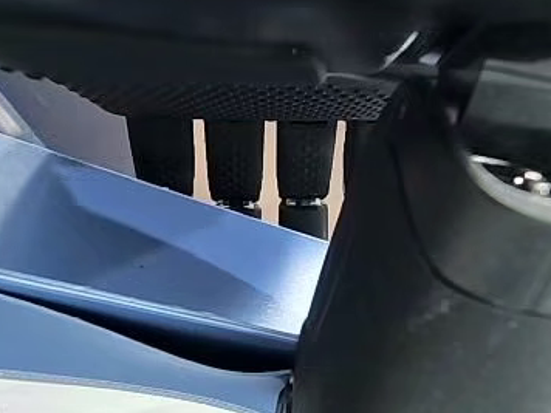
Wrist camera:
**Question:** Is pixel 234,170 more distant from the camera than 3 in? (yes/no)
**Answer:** yes

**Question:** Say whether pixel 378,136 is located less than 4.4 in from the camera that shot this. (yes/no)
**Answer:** yes

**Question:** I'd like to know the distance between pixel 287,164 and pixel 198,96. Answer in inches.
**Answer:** 1.9

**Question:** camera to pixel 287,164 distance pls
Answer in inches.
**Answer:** 5.9

